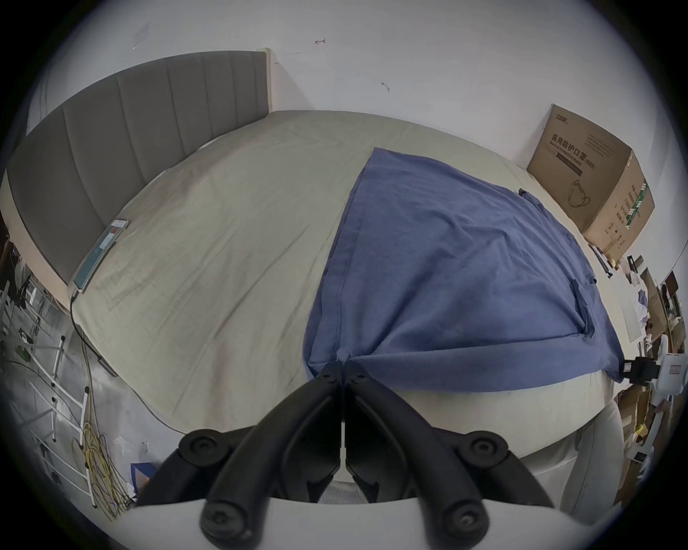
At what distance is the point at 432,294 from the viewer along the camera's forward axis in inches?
7.36

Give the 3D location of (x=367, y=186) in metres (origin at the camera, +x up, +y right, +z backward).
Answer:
(0.142, 0.037, -0.302)

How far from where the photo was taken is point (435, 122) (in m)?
0.761

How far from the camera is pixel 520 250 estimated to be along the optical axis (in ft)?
0.783

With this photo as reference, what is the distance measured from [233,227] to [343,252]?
146mm

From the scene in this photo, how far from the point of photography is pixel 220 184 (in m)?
0.297

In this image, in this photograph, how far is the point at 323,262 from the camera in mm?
206

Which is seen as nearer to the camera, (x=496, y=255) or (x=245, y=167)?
(x=496, y=255)

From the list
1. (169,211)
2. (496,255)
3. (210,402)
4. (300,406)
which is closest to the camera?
(300,406)

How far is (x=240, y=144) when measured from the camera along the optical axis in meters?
0.430

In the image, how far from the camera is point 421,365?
14.0cm

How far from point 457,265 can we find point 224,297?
249 millimetres

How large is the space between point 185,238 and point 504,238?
46.0 cm

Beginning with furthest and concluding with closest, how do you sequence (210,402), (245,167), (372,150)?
1. (372,150)
2. (245,167)
3. (210,402)

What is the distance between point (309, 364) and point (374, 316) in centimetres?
6.8

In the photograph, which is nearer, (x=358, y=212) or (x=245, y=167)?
(x=358, y=212)

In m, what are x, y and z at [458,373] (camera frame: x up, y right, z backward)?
(-0.081, 0.094, -0.140)

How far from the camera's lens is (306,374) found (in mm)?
140

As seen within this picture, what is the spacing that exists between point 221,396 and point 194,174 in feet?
1.444

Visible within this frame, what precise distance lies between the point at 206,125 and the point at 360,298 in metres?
0.748

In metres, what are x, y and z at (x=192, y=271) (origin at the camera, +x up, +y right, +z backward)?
(0.005, -0.168, -0.186)

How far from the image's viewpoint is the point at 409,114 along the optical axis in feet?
2.502

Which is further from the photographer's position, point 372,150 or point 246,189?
point 372,150
